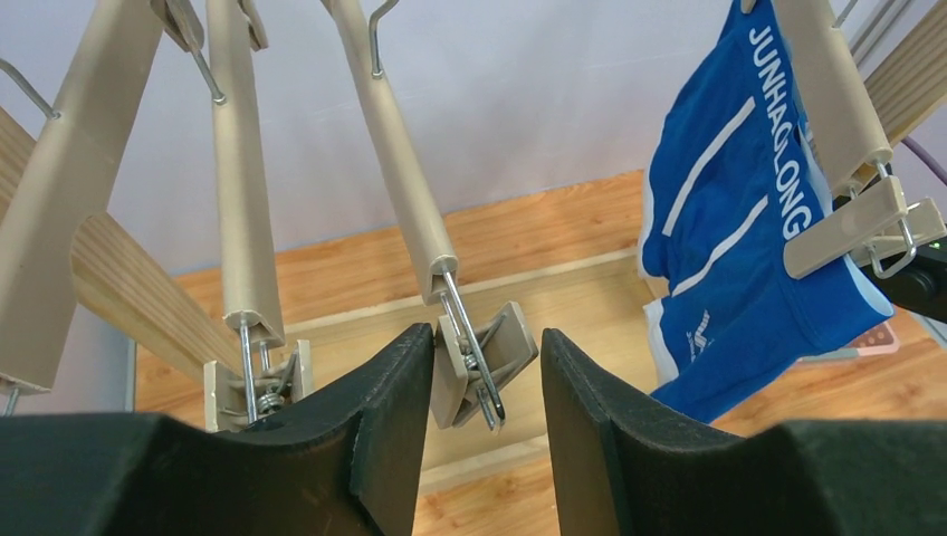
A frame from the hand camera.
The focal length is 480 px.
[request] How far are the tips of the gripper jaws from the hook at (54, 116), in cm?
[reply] ~16 cm.
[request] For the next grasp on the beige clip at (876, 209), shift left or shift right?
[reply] Right.
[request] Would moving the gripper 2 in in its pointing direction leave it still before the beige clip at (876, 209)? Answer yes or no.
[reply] Yes.
